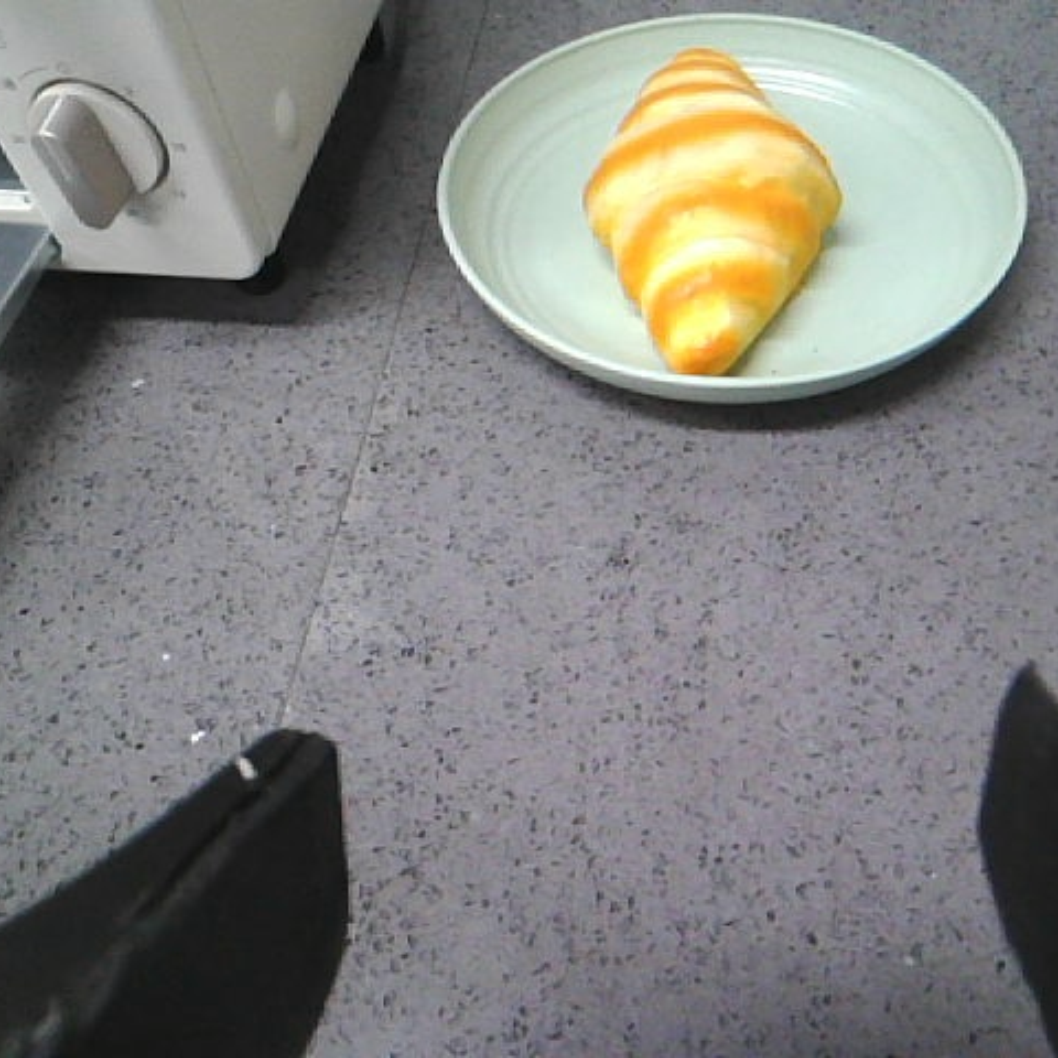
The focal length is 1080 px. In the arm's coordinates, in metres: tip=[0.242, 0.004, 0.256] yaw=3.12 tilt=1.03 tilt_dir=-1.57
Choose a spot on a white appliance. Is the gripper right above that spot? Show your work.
White appliance: at (139, 137)
Going straight down, the gripper lands: below the picture
Offset right in the picture ≈ -0.139 m
Offset up in the picture ≈ 0.219 m
Picture right, in the arm's axes = (cos(yaw), sin(yaw)) = (cos(3.12), sin(3.12)) = (-1.000, 0.022)
Picture up, in the arm's axes = (-sin(yaw), cos(yaw)) = (-0.022, -1.000)
Move = offset right * picture right + offset up * picture up = -0.139 * (-1.000, 0.022) + 0.219 * (-0.022, -1.000) = (0.134, -0.222) m
Goal = tip + move = (0.242, 0.004) + (0.134, -0.222) = (0.376, -0.218) m
Distance to move = sqrt(0.134^2 + (-0.222)^2) = 0.259 m
Lined up (within 0.02 m)? 0.259 >= 0.02, so no
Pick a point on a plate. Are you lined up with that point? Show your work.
Plate: at (922, 241)
Going straight down, the gripper lands: below the picture
Offset right in the picture ≈ 0.091 m
Offset up in the picture ≈ 0.257 m
Picture right, in the arm's axes = (cos(yaw), sin(yaw)) = (cos(3.12), sin(3.12)) = (-1.000, 0.022)
Picture up, in the arm's axes = (-sin(yaw), cos(yaw)) = (-0.022, -1.000)
Move = offset right * picture right + offset up * picture up = 0.091 * (-1.000, 0.022) + 0.257 * (-0.022, -1.000) = (-0.097, -0.255) m
Goal = tip + move = (0.242, 0.004) + (-0.097, -0.255) = (0.145, -0.251) m
Distance to move = sqrt((-0.097)^2 + (-0.255)^2) = 0.273 m
Lined up (within 0.02 m)? 0.273 >= 0.02, so no
